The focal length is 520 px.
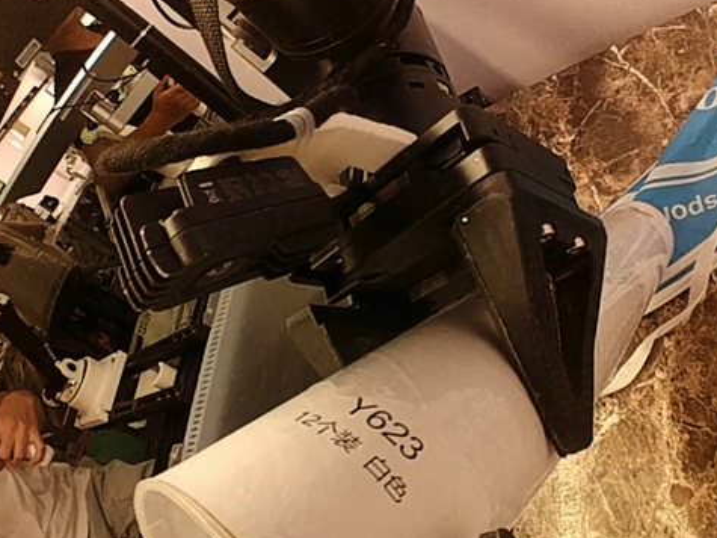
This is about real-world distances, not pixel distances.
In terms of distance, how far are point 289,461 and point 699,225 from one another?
38.7 centimetres

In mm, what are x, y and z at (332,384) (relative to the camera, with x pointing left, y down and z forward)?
(6, 27, 119)

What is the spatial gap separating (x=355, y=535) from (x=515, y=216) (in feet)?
0.284

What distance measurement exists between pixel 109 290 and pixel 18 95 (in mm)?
1967

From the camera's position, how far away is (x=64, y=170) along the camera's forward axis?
324.2 cm

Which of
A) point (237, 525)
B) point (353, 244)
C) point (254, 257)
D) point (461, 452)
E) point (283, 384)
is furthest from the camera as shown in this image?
point (283, 384)

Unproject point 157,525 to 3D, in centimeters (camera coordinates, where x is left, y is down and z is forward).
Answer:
(4.8, 6.0, 10.6)

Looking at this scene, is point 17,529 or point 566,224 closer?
point 566,224

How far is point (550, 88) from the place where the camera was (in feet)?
1.875

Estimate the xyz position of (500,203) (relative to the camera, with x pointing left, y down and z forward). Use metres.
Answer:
(-0.037, -0.017, 0.131)

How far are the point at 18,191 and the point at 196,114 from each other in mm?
564

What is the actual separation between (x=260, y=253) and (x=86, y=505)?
0.992 metres

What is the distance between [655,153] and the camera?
0.423 meters

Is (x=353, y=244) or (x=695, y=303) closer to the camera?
(x=353, y=244)

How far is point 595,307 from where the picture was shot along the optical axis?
0.144m

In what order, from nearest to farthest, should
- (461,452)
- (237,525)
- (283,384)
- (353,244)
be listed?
1. (237,525)
2. (461,452)
3. (353,244)
4. (283,384)

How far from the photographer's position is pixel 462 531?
0.325 feet

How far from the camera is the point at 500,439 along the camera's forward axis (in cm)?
11.9

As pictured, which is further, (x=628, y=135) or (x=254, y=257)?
(x=628, y=135)

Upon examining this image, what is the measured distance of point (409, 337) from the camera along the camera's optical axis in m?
0.144

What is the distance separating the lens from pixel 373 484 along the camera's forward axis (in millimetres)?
93

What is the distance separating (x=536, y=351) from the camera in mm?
131

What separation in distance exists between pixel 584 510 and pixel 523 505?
248 millimetres
